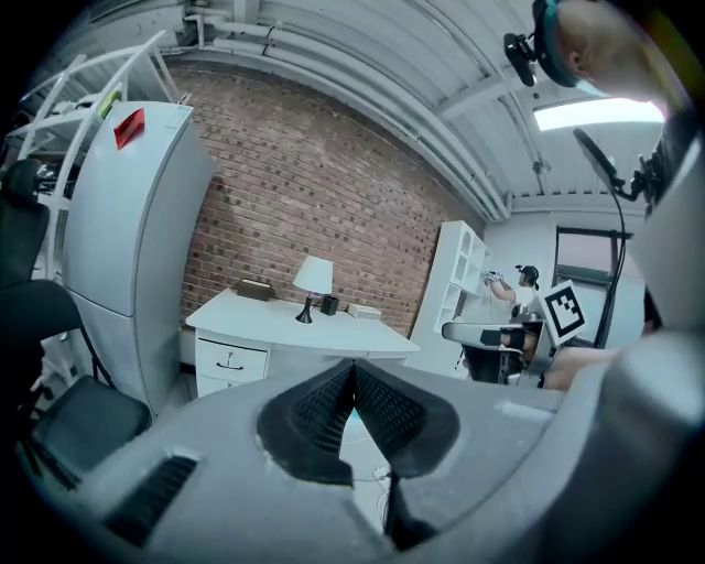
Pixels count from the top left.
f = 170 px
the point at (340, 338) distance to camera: 0.833m
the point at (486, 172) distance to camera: 1.734m
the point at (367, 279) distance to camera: 1.483m
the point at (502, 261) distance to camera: 2.061m
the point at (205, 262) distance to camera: 0.910m
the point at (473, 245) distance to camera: 1.636m
